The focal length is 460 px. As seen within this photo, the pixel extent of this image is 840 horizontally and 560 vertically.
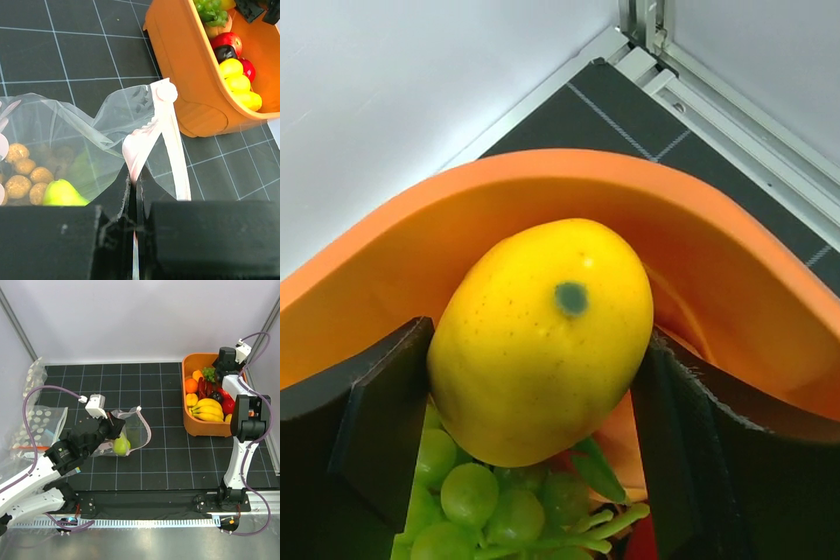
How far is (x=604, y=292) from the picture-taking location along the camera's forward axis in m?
0.100

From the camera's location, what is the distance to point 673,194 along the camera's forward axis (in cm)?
10.7

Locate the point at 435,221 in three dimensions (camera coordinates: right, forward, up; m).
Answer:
(-0.034, 0.122, 0.016)

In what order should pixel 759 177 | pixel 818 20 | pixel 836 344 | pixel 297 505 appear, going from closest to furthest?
pixel 297 505, pixel 836 344, pixel 818 20, pixel 759 177

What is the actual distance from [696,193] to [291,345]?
0.386 ft

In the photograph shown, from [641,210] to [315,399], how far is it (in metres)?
0.084

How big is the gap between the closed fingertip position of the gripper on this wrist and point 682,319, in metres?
0.055

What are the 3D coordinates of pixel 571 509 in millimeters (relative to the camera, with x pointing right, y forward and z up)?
(4, 148, -74)

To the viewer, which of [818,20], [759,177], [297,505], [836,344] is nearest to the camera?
[297,505]

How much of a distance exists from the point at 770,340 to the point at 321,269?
122 millimetres

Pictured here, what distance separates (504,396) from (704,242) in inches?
2.39

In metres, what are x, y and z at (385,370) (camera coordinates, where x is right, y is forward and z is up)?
(-0.038, 0.098, -0.020)

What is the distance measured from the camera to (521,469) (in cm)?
15.2

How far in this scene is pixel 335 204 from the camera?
294 mm

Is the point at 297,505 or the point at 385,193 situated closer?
the point at 297,505

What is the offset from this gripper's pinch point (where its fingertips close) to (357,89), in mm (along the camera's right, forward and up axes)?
(-103, 97, 123)

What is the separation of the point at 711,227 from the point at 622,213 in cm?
2.4

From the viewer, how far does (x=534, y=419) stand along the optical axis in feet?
0.340

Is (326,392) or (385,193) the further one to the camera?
(385,193)

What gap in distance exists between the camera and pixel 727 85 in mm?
332

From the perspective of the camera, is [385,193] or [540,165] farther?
[385,193]

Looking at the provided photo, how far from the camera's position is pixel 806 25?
0.255 meters

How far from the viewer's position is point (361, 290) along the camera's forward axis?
5.02 inches

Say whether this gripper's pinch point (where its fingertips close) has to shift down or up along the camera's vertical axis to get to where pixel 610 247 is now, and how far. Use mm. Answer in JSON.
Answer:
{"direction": "up", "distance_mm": 25}

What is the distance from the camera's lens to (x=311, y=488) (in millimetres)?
66

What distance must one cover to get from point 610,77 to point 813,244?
6.97 inches

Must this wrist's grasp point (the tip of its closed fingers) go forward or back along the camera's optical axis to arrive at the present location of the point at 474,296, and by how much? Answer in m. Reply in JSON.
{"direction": "back", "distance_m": 0.045}
